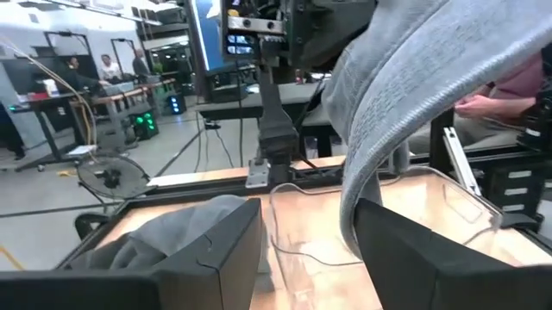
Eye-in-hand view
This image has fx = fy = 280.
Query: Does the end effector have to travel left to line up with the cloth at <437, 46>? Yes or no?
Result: No
